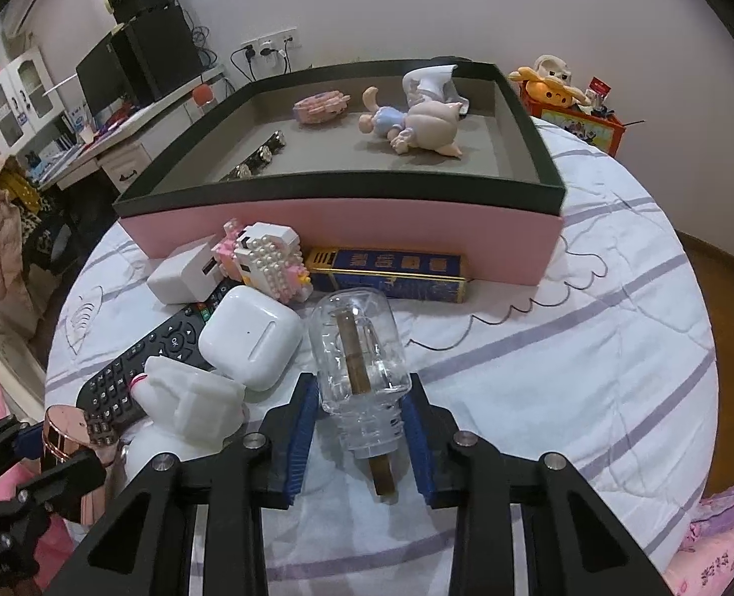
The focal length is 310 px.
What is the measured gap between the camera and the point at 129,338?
16.1 centimetres

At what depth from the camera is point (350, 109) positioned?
0.289 meters

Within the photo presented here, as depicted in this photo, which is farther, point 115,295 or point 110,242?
point 110,242

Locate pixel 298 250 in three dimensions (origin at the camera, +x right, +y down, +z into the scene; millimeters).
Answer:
(-33, -23, 144)

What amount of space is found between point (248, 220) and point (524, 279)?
0.478 ft

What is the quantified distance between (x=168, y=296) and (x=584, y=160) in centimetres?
33.3

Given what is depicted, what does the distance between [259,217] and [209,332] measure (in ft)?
0.206

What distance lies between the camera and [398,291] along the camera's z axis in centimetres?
14.8

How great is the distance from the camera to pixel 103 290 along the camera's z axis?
19.4 centimetres

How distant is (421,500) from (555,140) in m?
0.299

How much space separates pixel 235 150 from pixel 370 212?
24.0cm

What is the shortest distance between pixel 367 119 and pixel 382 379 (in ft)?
0.665

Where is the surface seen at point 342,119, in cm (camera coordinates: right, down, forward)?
(-2.4, -18.5, 28.1)

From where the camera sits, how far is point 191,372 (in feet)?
0.311

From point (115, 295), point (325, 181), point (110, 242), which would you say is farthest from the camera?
point (110, 242)

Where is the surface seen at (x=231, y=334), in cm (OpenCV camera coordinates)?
(-5.8, 1.6, 12.4)

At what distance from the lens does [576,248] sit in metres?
0.152

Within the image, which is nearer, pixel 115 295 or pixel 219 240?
pixel 219 240

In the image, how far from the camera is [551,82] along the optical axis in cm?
56.0

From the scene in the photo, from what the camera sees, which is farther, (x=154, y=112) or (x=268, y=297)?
(x=154, y=112)

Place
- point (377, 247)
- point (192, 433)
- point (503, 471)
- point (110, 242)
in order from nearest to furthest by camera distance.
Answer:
point (503, 471) → point (192, 433) → point (377, 247) → point (110, 242)

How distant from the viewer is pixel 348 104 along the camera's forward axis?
0.288 metres

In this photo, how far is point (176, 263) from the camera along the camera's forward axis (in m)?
0.155
